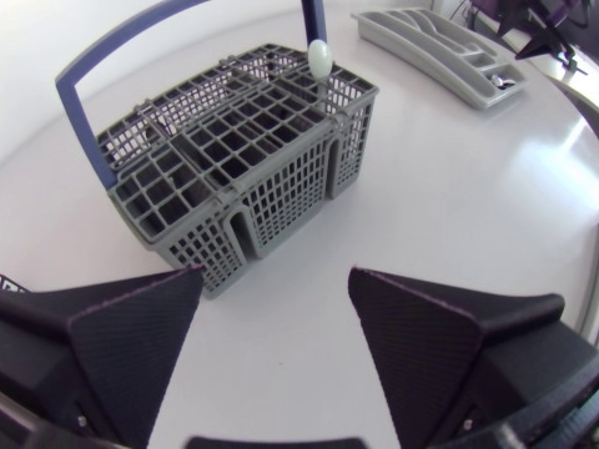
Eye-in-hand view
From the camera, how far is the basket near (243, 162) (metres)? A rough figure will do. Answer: 0.17 m or so.
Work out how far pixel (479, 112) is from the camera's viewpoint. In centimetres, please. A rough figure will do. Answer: It's roughly 39 cm from the lens.
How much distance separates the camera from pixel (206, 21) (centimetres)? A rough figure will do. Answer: Depth: 52 cm.
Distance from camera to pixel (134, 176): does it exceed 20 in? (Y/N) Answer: N
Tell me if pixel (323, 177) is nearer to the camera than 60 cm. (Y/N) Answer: Y
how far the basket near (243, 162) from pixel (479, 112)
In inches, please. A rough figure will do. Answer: I'd say 17 in.
